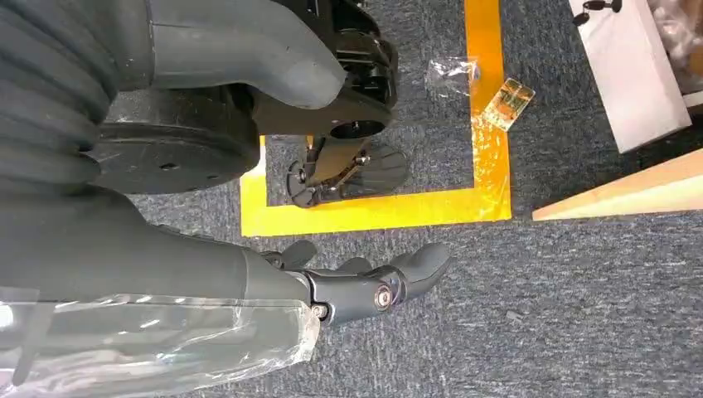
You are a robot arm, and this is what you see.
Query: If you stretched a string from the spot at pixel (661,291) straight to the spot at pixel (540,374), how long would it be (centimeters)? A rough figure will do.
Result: 22
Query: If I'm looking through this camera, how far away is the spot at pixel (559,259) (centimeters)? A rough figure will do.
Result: 58
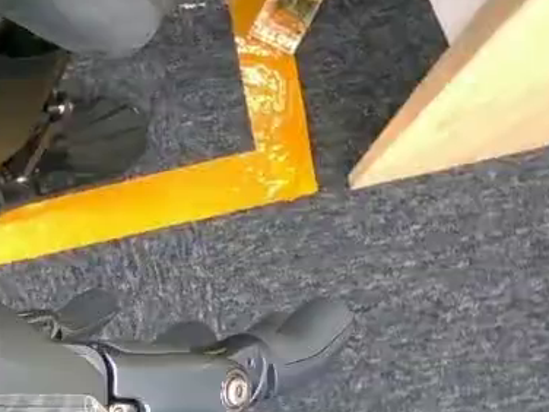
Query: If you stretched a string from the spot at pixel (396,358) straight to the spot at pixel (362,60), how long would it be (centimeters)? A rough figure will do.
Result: 31
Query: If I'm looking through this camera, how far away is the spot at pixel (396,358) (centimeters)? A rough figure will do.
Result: 66
